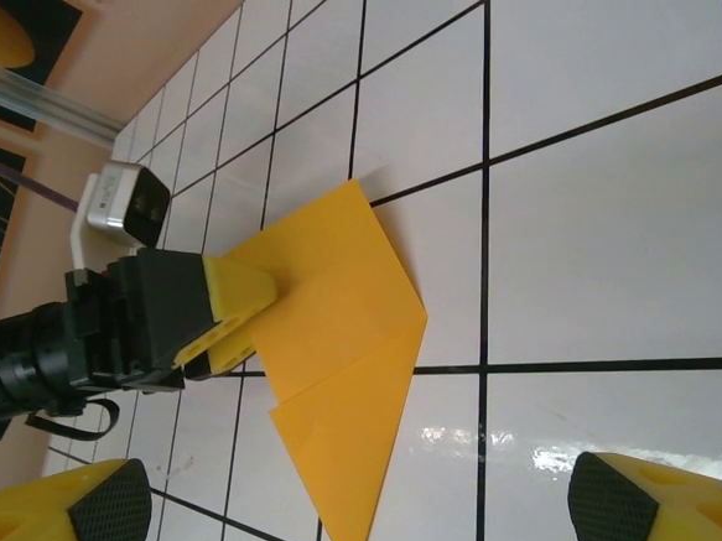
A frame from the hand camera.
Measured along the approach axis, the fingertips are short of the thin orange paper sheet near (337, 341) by 6.4 inches.
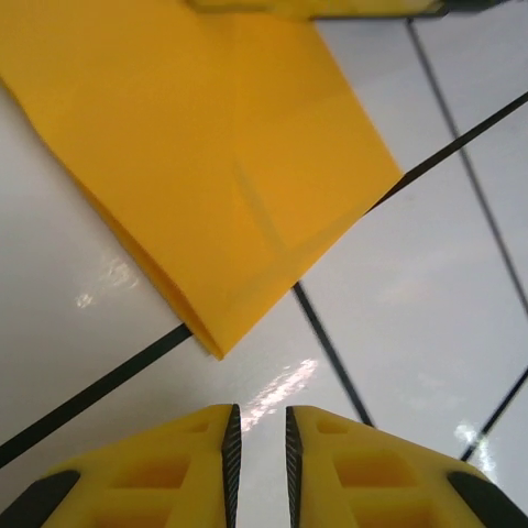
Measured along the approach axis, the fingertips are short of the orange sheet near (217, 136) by 2.2 inches.
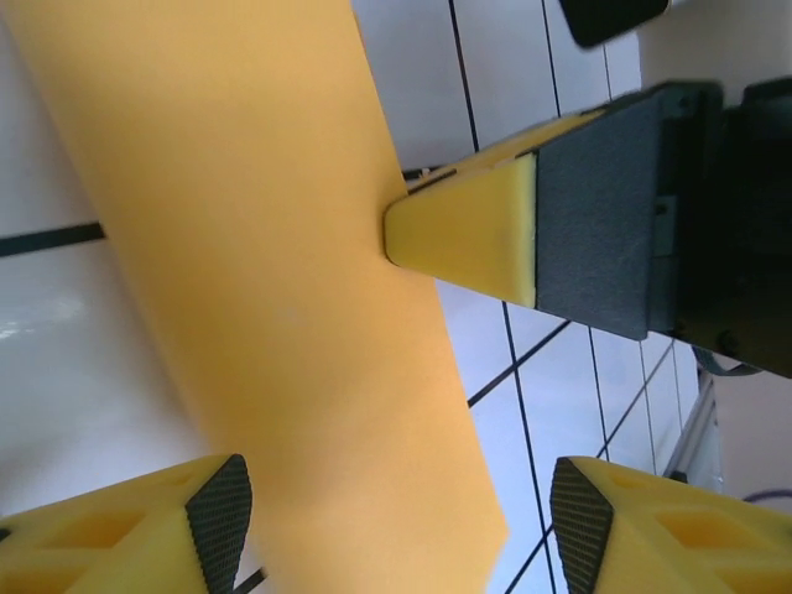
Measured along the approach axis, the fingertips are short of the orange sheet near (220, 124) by 1.6 inches.
